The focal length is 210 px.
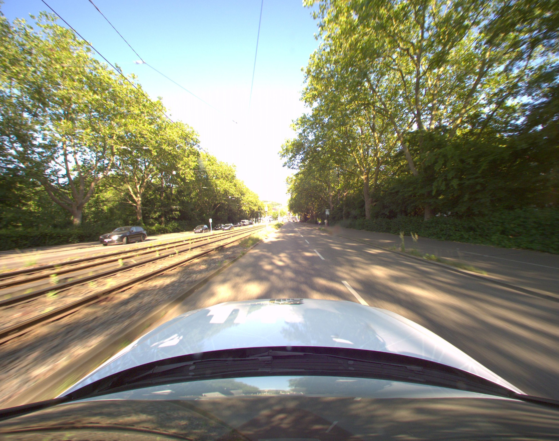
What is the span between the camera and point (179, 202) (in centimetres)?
4017

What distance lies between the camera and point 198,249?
12.1m

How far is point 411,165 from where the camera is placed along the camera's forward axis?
15195 millimetres

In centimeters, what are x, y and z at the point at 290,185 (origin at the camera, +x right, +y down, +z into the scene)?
(159, -758, 4813)

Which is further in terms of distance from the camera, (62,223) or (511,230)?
(62,223)

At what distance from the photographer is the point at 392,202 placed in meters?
20.8

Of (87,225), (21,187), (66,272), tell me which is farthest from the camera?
(87,225)

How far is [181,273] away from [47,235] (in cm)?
2077

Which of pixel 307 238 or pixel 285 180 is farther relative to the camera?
pixel 285 180

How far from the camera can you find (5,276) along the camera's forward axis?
617 centimetres

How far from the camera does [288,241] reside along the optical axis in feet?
53.1

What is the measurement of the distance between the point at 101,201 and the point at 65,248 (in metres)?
23.9

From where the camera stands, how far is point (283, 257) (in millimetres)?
9009

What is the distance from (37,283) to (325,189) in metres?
52.9

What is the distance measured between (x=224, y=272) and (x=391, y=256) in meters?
6.96

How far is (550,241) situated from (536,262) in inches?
93.4

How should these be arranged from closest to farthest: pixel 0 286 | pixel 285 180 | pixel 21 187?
pixel 0 286 < pixel 21 187 < pixel 285 180

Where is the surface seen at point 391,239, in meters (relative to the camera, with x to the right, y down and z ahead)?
(7.61, 1.41, 14.72)

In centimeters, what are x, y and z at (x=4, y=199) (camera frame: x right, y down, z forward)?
(-2351, -163, 1764)

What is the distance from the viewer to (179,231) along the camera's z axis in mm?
40883

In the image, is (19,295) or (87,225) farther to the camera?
(87,225)

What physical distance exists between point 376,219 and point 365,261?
51.5 ft

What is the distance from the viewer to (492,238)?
9.84m
